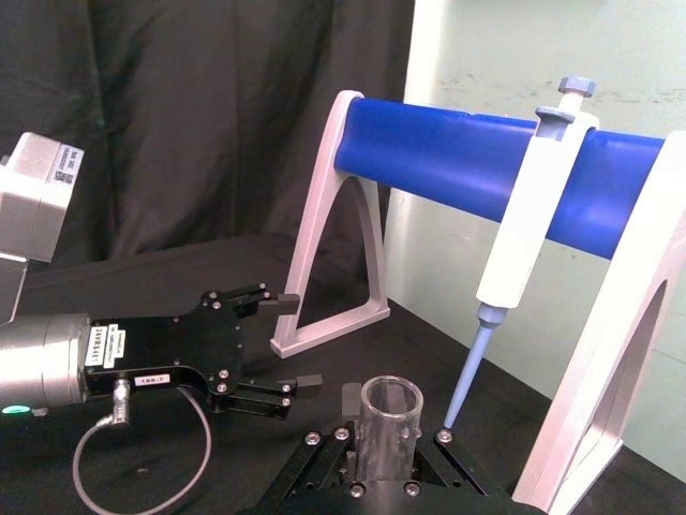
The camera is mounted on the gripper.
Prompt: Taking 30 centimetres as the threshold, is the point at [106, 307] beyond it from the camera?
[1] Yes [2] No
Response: 1

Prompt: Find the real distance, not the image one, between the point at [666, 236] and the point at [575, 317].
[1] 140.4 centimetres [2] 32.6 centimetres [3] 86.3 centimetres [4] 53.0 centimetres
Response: 4

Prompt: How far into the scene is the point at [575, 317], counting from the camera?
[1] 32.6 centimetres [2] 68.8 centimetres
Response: 2

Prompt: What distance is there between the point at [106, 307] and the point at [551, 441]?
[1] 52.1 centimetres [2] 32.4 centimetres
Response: 1

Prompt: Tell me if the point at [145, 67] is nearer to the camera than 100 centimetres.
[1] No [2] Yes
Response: 2

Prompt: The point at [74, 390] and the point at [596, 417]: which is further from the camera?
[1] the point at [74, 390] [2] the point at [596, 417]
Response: 2

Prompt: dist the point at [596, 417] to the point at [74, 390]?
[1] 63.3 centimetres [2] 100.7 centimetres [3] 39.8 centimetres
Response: 3

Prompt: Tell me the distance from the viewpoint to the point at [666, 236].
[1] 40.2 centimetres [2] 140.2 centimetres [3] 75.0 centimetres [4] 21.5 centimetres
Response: 4

